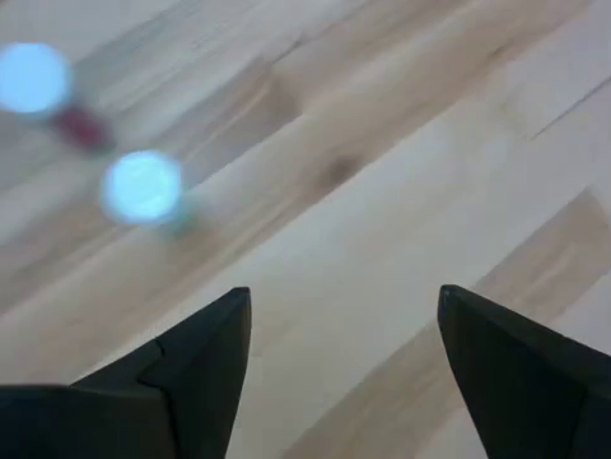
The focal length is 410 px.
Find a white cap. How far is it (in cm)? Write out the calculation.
Position in the image: (27, 69)
Edge pixels: (24, 113), (29, 43)
Size in the image = sqrt((29 - 24)^2 + (113 - 43)^2) = 70 px
Actual size ≈ 2.6 cm
Depth = focal length * actual size / size in the image = 410 * 2.6 / 70 = 15.2 cm
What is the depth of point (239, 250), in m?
0.21
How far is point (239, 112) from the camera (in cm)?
21.9
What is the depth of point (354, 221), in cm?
22.2
